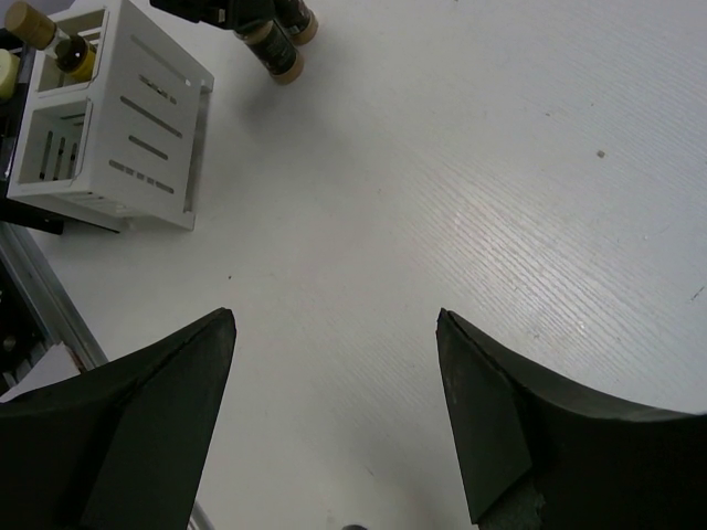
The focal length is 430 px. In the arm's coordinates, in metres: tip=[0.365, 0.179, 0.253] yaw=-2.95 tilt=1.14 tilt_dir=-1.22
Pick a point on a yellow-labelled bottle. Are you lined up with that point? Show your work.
Yellow-labelled bottle: pixel (72, 52)
Where the gripper would land if lowered vertically: (437, 351)
Gap right in the image: about -0.300 m
Gap up in the image: about 0.267 m
Image right, in the arm's axes = (cos(yaw), sin(yaw)) = (cos(-2.95), sin(-2.95)) = (-0.982, -0.190)
Image up, in the arm's axes = (-sin(yaw), cos(yaw)) = (0.190, -0.982)
Move = gap right * image right + gap up * image up = -0.300 * (-0.982, -0.190) + 0.267 * (0.190, -0.982) = (0.345, -0.205) m
Goal = tip + move = (0.365, 0.179) + (0.345, -0.205) = (0.710, -0.026) m
Length of the move = sqrt(0.345^2 + (-0.205)^2) = 0.401 m
Lined up (within 0.02 m)? 0.401 >= 0.02, so no
